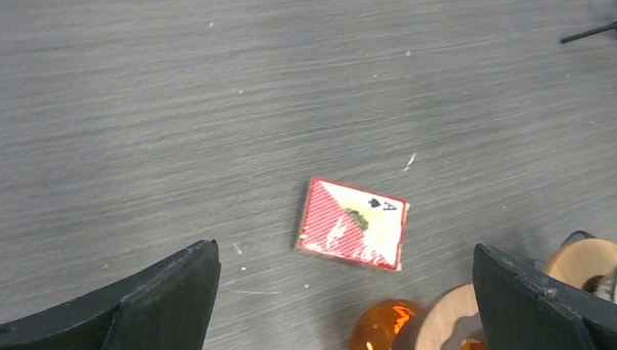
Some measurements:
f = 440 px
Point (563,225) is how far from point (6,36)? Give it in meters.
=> 0.556 m.
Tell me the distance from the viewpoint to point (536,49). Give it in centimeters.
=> 51.7 cm.
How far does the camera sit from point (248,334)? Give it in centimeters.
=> 36.0 cm.
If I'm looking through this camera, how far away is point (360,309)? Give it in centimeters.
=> 38.5 cm.
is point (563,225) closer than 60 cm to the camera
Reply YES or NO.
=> YES.
